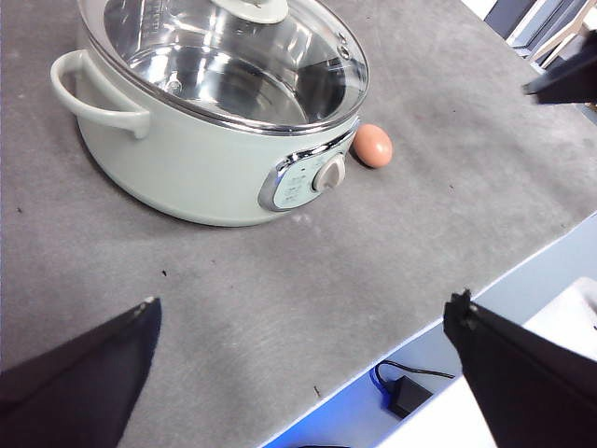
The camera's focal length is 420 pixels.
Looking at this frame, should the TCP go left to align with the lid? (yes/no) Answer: yes
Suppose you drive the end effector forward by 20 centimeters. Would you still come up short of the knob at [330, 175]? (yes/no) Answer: yes
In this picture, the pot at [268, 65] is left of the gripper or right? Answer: Left, that's it.
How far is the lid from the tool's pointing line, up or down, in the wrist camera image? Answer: About 6.8 centimeters up.
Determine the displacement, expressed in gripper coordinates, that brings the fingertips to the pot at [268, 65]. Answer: Go 4.0 centimeters left, 7.2 centimeters up and 37.3 centimeters forward.
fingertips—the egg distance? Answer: My estimate: 40.7 centimeters.
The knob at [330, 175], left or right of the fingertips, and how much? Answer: It comes to 2.2 centimeters right.
